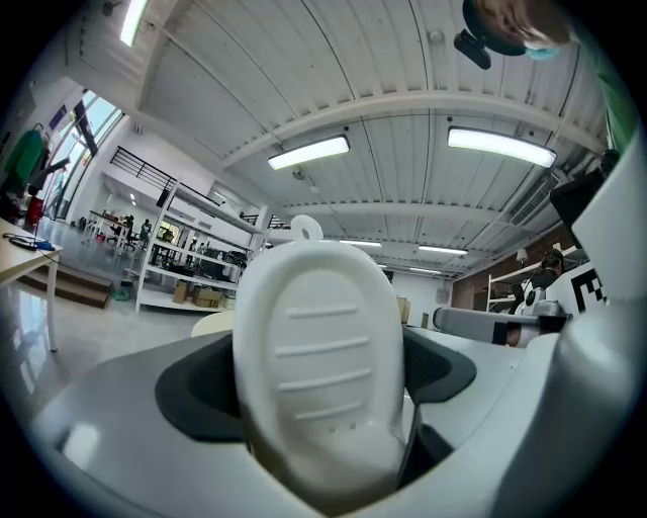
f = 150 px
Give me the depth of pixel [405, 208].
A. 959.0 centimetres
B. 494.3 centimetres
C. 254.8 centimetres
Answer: C
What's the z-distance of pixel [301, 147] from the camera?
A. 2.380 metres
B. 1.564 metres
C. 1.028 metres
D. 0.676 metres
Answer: B
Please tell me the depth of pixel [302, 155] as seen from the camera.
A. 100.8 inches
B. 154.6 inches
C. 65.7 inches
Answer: C
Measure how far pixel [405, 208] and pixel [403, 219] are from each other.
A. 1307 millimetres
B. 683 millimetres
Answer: B
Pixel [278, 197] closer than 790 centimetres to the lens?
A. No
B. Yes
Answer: B
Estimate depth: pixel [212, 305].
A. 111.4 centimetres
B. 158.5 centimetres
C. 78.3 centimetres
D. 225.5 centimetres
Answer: D
